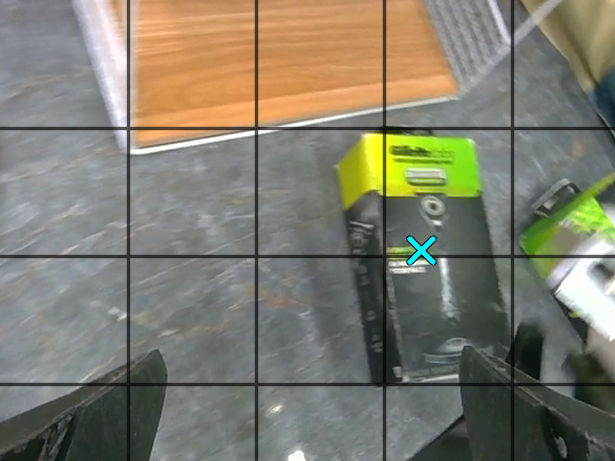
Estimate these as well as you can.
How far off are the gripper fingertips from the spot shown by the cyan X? 0.241 m
